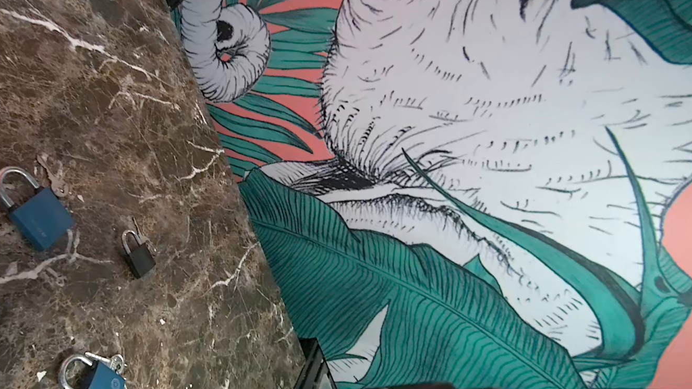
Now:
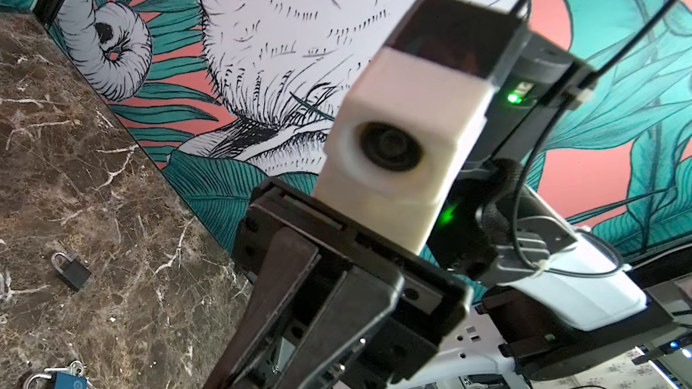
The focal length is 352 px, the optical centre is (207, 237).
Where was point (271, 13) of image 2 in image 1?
[408, 62]
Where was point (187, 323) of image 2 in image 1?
[229, 352]
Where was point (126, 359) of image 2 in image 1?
[165, 370]
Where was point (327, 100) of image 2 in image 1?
[441, 169]
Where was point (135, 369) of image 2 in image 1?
[171, 386]
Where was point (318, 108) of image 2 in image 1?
[429, 174]
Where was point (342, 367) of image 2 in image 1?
moved
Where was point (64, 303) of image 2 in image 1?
[122, 286]
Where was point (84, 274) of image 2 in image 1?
[149, 262]
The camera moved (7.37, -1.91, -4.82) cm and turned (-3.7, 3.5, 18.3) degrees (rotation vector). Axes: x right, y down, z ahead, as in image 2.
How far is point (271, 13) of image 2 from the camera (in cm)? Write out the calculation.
Same point in image 1: (408, 62)
Lens distortion: small, but non-square pixels can throw off triangulation
Depth ≈ 60.1 cm
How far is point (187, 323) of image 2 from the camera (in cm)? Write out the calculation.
Same point in image 1: (229, 352)
Lens distortion: small, but non-square pixels can throw off triangulation
Depth ≈ 55.3 cm
